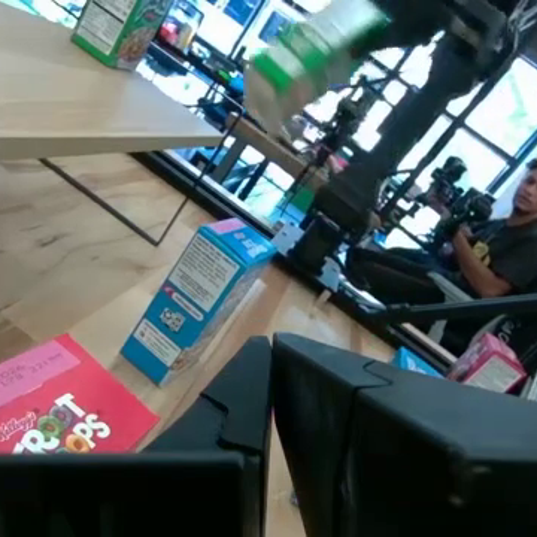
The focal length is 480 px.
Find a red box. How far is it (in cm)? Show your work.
Pixel: (490, 370)
Edges: (466, 352), (509, 388)
Apparent size = √((509 − 466)² + (388 − 352)²) = 56 px
Real size ≈ 6.3 cm
Depth = focal length × real size ÷ apparent size = 480 × 6.3 ÷ 56 = 54.0 cm
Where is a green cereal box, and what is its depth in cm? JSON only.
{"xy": [118, 24], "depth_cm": 42.2}
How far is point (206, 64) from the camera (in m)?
3.40
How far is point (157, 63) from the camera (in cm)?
344.8
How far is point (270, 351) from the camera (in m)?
0.09
